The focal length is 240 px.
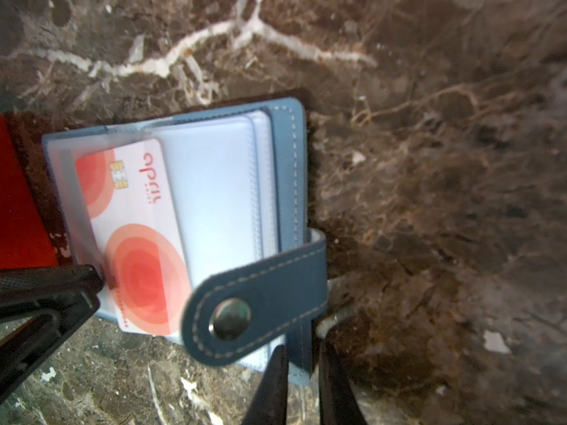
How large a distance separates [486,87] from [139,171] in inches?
4.99

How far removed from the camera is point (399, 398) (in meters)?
0.082

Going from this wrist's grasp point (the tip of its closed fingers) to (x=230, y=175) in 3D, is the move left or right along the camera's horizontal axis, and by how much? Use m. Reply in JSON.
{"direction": "left", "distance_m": 0.025}

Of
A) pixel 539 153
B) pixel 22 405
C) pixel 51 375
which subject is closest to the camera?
pixel 539 153

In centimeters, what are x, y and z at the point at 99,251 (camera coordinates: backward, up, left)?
(-13.2, -2.0, 9.6)

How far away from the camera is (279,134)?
0.081 metres

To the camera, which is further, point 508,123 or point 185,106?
point 185,106

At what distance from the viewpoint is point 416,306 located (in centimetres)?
7.6

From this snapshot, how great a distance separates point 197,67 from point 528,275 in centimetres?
13.2

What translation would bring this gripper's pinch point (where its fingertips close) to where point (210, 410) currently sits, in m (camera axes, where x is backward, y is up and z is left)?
(-0.039, -0.049, 0.046)

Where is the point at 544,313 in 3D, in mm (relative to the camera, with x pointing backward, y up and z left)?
(-60, -27, -74)

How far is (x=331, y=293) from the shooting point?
0.292 feet

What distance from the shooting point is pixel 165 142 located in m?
0.100

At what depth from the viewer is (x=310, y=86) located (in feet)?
0.268

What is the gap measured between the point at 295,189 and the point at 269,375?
0.055 m

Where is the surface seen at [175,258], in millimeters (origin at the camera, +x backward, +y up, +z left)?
(-109, -19, 47)

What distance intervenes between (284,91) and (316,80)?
12 mm

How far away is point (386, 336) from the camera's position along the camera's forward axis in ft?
0.268

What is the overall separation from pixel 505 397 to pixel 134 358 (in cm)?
19.0

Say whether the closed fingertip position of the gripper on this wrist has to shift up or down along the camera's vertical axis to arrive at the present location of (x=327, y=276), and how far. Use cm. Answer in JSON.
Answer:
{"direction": "up", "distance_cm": 3.1}

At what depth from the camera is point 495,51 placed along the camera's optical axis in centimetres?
5.9

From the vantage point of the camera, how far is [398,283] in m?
0.077

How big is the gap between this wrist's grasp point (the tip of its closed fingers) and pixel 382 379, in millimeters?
32

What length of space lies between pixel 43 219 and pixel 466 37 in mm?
248

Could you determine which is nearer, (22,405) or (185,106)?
(185,106)

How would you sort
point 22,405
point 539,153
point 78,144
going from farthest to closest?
point 22,405 > point 78,144 > point 539,153
